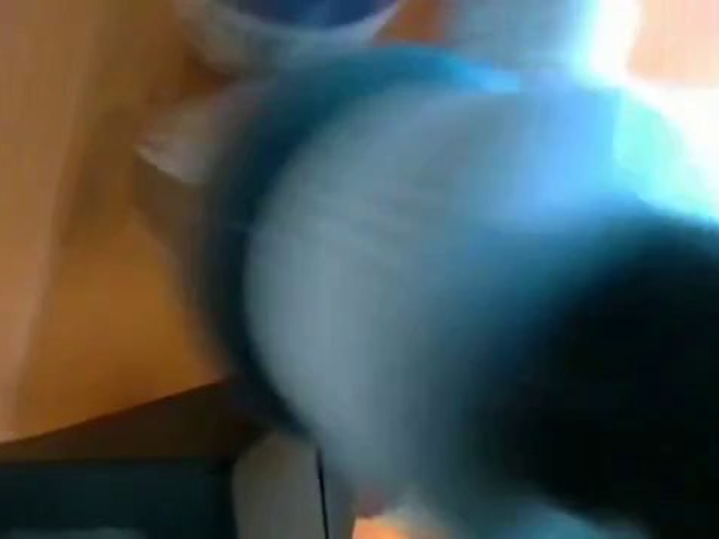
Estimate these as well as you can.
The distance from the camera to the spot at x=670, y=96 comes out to 13 centimeters.
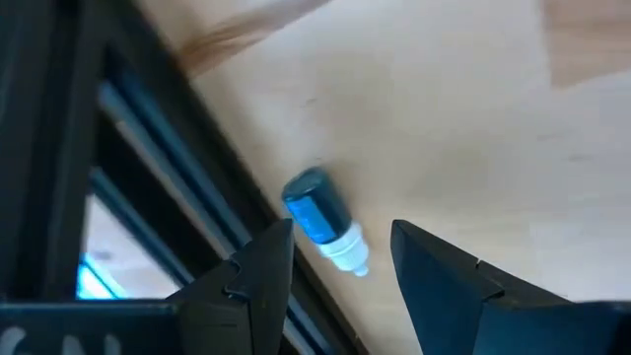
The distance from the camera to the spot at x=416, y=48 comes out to 8 centimeters.
